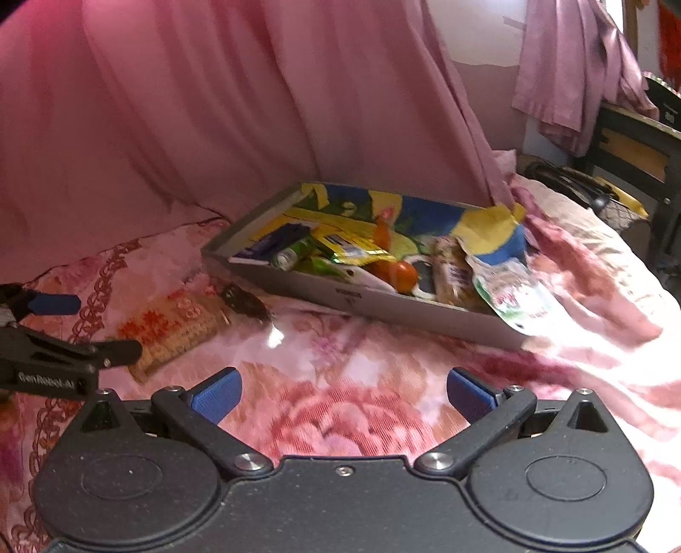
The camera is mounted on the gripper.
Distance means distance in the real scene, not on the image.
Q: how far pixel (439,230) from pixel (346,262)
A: The distance is about 0.221 meters.
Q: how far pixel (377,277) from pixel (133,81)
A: The distance is about 0.450 meters.
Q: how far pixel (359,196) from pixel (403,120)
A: The distance is about 0.151 meters.
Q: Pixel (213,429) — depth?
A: Maybe 0.066 meters.
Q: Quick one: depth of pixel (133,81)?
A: Close to 0.311 meters.
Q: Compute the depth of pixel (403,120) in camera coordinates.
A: The depth is 0.458 meters.
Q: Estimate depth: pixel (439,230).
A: Looks like 0.435 meters.
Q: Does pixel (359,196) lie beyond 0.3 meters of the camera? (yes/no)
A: Yes
